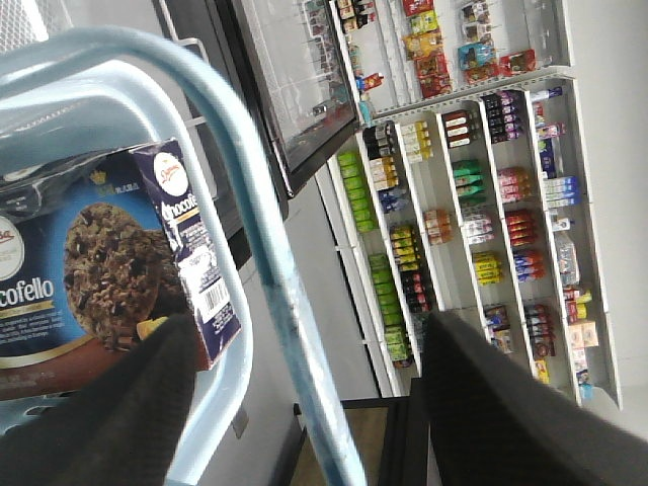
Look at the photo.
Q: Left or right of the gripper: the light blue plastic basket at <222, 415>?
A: Left.
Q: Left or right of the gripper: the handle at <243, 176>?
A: Left.
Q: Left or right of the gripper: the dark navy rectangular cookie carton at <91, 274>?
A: Left.
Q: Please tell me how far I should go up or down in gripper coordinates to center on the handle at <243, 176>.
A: 3.7 cm up.
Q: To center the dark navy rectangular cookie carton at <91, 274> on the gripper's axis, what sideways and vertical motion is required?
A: 11.4 cm left, 5.1 cm down.
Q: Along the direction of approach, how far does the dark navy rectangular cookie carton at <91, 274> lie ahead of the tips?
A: 13.6 cm.
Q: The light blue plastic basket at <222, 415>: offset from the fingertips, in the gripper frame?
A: 4.8 cm left, 13.1 cm down, 11.9 cm forward.
